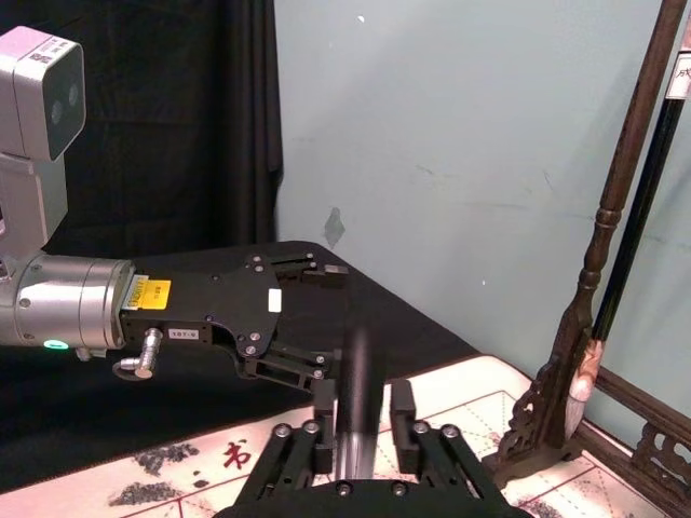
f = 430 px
Camera-wise, the spot at <148, 249> or the marker @ <356, 368>, which is closer? Answer: marker @ <356, 368>
How far would I have to move to get from the marker @ <356, 368> to the spot at <131, 103> in a straight line? Answer in inches. Answer: 31.1
Out of the spot at <655, 371> and the spot at <87, 323>, which is closer in? Answer: spot at <87, 323>
Which is farther away in this picture, the spot at <471, 418> or the spot at <131, 103>? Answer: spot at <131, 103>
Need depth of the spot at <477, 188> from the camera. Answer in inches. Answer: 18.6
Would the spot at <496, 217> be more than 13 inches from the camera in this shot? Answer: Yes
